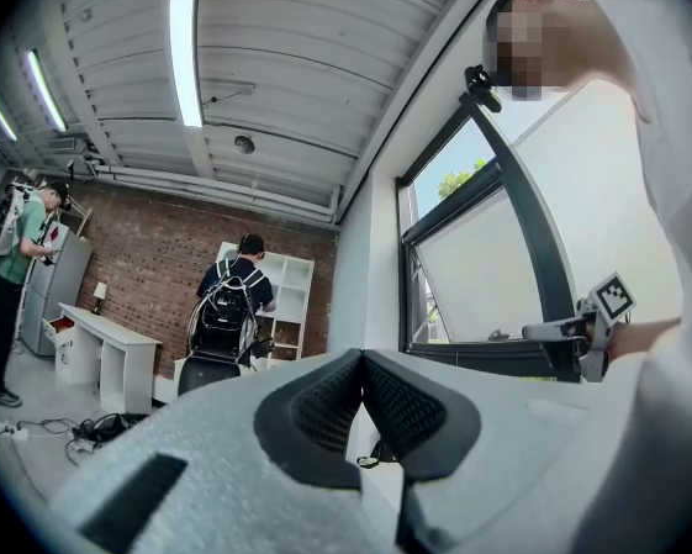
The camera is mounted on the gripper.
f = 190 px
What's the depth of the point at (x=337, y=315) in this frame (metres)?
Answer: 1.868
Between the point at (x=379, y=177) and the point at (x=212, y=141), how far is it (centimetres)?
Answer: 196.7
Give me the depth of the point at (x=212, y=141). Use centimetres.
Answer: 158.2
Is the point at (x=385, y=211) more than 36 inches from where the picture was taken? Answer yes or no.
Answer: yes
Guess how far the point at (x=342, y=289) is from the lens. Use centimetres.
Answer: 185.7
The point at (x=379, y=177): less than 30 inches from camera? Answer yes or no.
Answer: no
